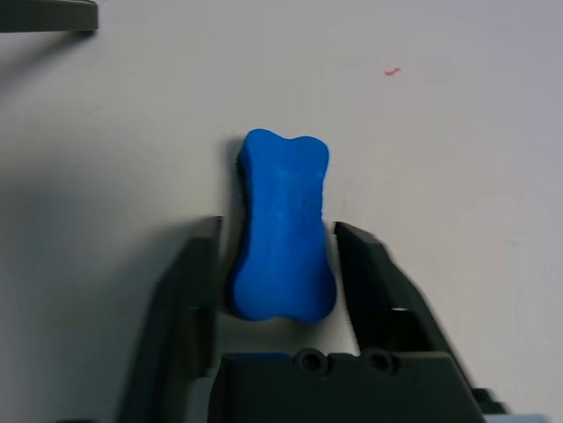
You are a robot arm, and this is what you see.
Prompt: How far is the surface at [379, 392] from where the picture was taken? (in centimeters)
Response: 6.1 centimeters

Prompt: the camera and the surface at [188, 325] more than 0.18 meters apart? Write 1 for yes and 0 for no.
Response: 0

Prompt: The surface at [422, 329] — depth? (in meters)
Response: 0.083 meters

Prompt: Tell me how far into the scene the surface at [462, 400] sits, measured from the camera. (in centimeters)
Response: 6.1 centimeters

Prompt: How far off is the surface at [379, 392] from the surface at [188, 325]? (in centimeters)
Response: 4.5 centimeters

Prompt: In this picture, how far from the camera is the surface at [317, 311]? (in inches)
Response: 5.0 inches

